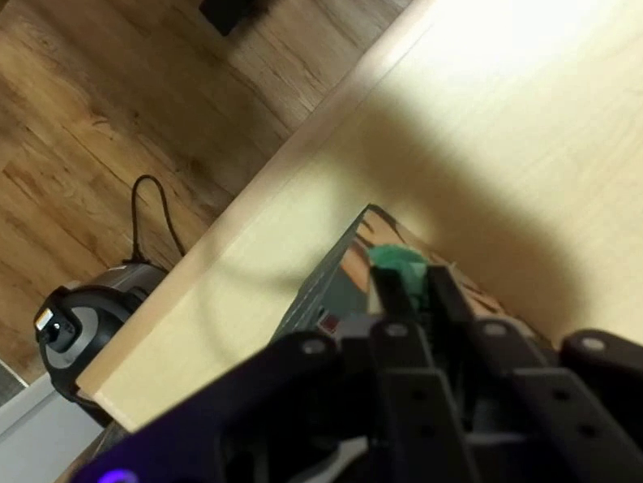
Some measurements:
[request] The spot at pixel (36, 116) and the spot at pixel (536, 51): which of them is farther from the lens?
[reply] The spot at pixel (36, 116).
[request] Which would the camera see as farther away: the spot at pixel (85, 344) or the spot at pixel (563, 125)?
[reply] The spot at pixel (85, 344).
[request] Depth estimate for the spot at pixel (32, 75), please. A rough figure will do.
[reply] 1.4 meters.
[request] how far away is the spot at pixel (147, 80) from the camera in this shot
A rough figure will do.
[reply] 1.3 meters.
